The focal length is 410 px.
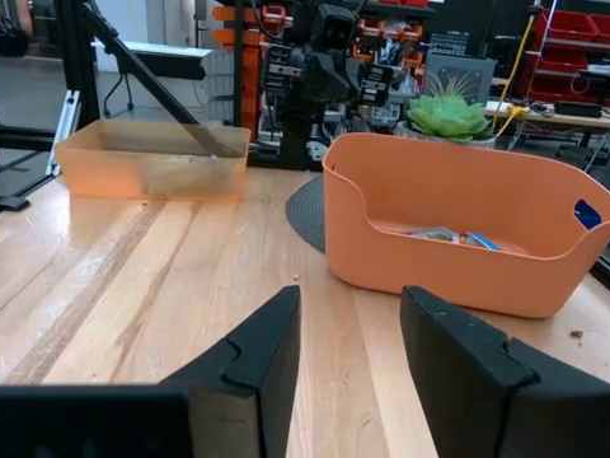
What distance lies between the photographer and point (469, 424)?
7.0 centimetres

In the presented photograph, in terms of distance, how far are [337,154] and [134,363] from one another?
0.948 ft

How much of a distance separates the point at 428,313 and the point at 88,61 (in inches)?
29.30

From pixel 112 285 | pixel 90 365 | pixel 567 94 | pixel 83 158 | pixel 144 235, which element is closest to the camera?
pixel 90 365

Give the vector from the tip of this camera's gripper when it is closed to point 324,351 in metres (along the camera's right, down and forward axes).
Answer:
(0.003, 0.080, 0.221)

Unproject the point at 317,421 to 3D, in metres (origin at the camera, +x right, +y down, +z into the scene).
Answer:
(0.008, 0.128, 0.271)

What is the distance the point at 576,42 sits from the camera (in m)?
3.426

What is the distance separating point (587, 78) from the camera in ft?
10.989

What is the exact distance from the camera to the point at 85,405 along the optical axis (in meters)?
0.034

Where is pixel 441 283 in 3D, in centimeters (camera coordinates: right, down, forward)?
(12.7, 5.0, 37.9)

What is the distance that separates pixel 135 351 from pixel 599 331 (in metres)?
0.414

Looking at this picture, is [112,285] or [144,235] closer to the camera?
[112,285]

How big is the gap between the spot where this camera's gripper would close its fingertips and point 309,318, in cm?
26.5

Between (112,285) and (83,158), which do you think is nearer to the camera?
(112,285)

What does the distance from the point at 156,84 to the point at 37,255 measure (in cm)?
37.7

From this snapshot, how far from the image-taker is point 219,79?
277.6 cm

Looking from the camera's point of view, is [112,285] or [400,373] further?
[112,285]

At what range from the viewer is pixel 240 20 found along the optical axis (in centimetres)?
247.4

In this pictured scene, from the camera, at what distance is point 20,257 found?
1.350 feet

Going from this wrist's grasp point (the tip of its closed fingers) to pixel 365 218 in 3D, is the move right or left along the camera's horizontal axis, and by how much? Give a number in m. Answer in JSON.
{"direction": "right", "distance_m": 0.040}

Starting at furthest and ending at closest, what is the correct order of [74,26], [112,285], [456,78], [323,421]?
[456,78]
[74,26]
[112,285]
[323,421]

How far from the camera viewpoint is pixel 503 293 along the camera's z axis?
0.371 meters

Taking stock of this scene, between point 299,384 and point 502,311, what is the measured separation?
21.3cm

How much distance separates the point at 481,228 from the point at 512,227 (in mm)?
38

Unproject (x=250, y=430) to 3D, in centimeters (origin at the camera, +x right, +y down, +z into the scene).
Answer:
(-0.7, 2.7, 5.4)

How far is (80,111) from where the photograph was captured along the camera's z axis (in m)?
0.680

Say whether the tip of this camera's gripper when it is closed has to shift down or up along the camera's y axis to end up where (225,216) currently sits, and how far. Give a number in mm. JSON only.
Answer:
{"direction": "up", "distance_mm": 35}
